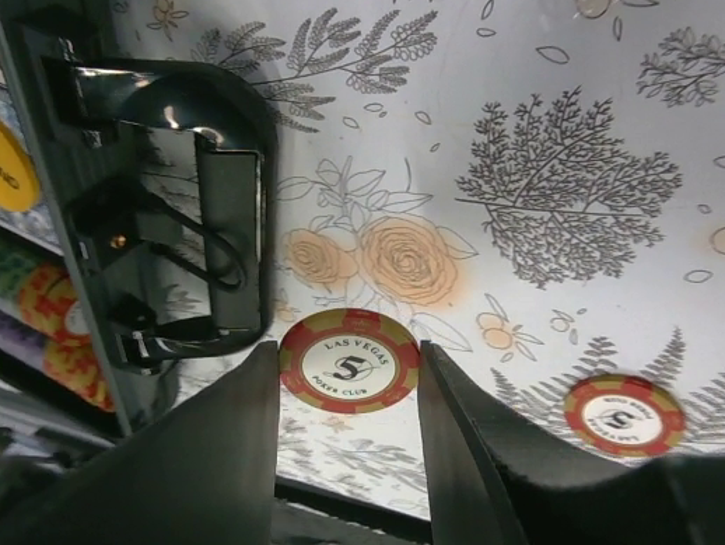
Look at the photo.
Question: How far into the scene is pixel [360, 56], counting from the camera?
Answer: About 0.161 m.

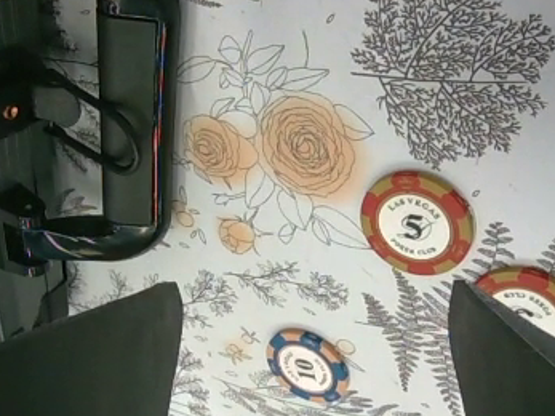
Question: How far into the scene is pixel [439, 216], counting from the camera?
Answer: About 0.206 m.

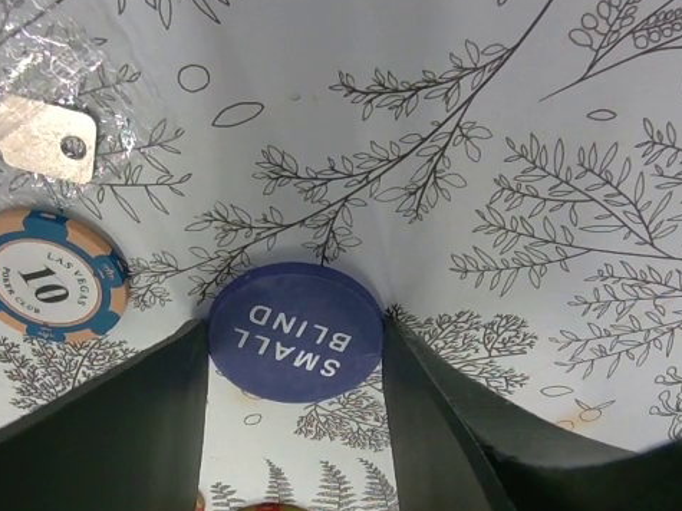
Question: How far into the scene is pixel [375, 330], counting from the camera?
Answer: About 0.146 m.

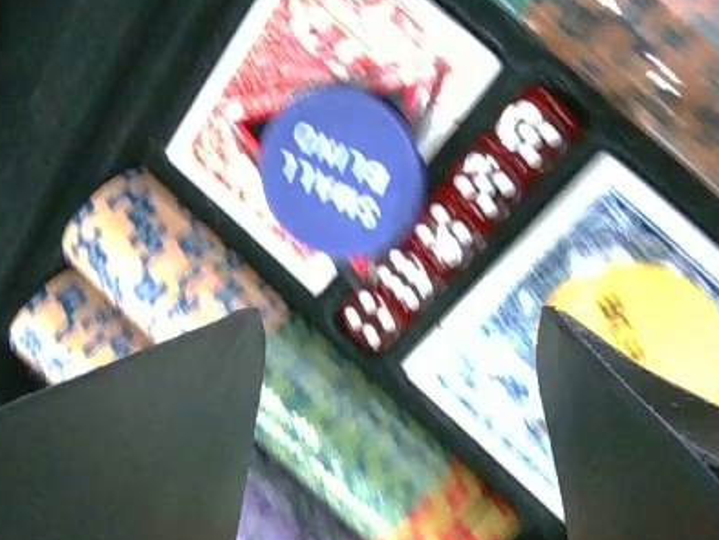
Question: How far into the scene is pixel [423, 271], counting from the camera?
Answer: About 0.209 m.

